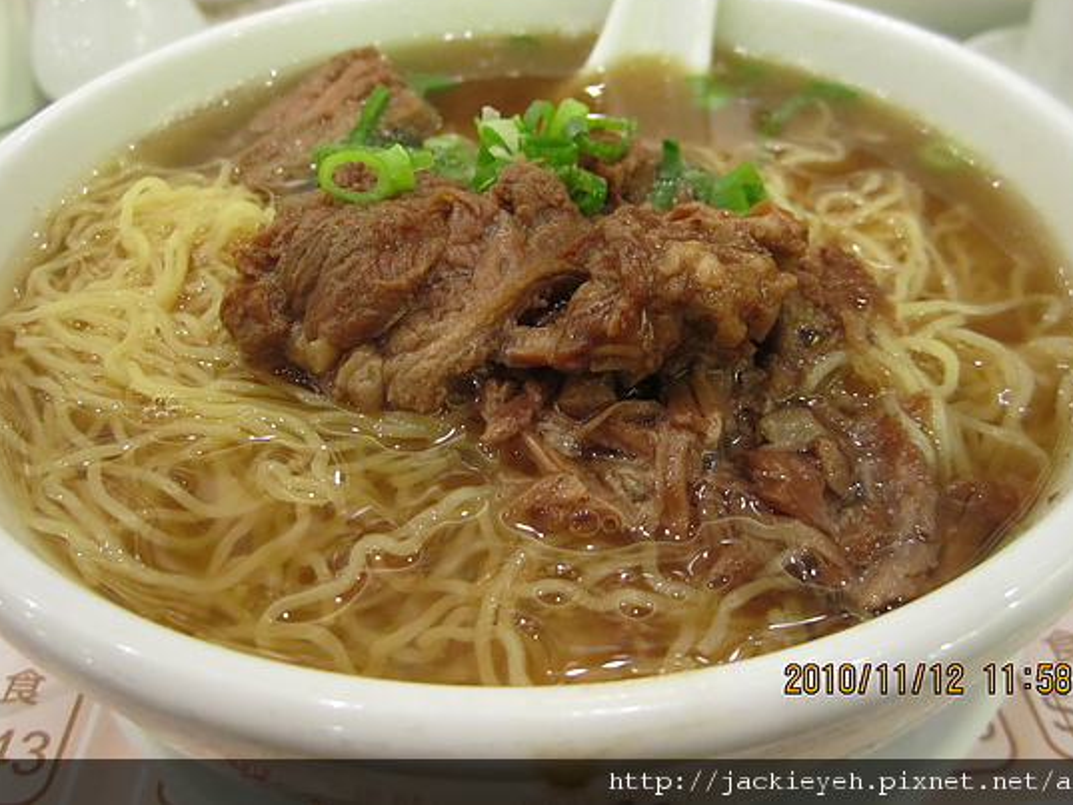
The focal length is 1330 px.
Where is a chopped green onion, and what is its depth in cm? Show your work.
Position in the image: (378, 162)
Edge pixels: (316, 172), (432, 164)
Span in pixels = √((432 − 316)² + (172 − 164)²) = 116 px
Real span ≈ 1.9 cm
Depth = focal length × real span ÷ span in pixels = 1330 × 1.9 ÷ 116 = 21.8 cm
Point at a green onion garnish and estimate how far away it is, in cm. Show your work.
Position in the image: (552, 144)
Edge pixels: (480, 144), (628, 146)
Span in pixels = √((628 − 480)² + (146 − 144)²) = 148 px
Real span ≈ 2.6 cm
Depth = focal length × real span ÷ span in pixels = 1330 × 2.6 ÷ 148 = 23.4 cm
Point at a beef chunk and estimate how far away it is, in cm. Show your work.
Position in the image: (324, 118)
Edge pixels: (234, 160), (402, 82)
Span in pixels = √((402 − 234)² + (160 − 82)²) = 185 px
Real span ≈ 3.6 cm
Depth = focal length × real span ÷ span in pixels = 1330 × 3.6 ÷ 185 = 25.9 cm
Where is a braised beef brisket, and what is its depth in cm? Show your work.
Position in the image: (594, 352)
Edge pixels: (240, 166), (936, 508)
Span in pixels = √((936 − 240)² + (508 − 166)²) = 775 px
Real span ≈ 11.6 cm
Depth = focal length × real span ÷ span in pixels = 1330 × 11.6 ÷ 775 = 19.9 cm
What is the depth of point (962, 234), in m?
0.24
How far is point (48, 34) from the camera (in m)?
0.31
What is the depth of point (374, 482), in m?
0.20
